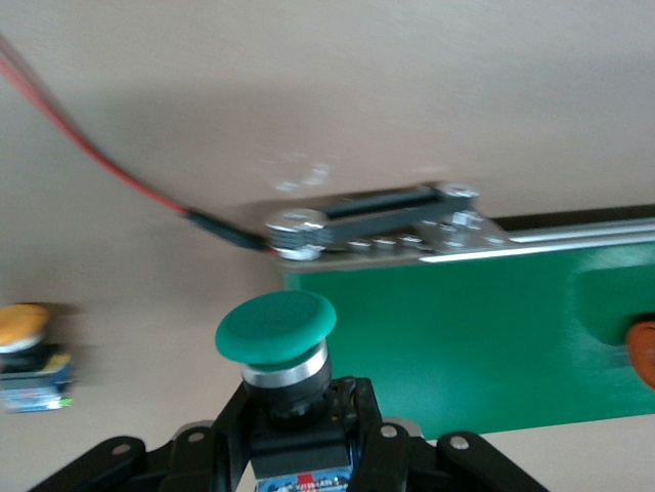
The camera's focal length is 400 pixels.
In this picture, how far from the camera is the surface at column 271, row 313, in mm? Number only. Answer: 139
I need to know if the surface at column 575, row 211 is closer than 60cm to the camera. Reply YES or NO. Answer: YES
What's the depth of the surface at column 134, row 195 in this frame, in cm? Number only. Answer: 25.8
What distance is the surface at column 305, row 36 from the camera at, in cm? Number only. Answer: 22.6
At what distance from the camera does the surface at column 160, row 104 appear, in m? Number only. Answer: 0.235
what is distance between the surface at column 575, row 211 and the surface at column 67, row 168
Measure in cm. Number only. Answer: 35.2
